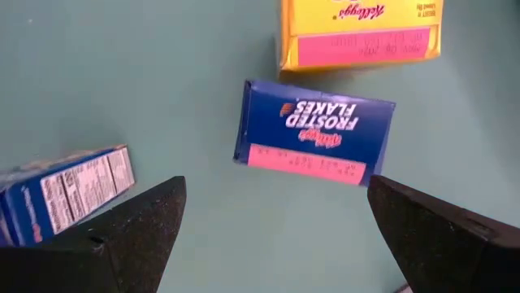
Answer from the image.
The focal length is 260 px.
Input: What planar move lines the claw up with the blue cereal box at (313,133), no forward motion? Use centimetres. Roughly is fine. Spell it out.
Output: Two centimetres right; two centimetres up.
Input: Would moving the gripper 1 centimetre in its pointing direction leave it still before the blue cereal box at (313,133)? Write 1 for yes and 0 for no.
Output: 1
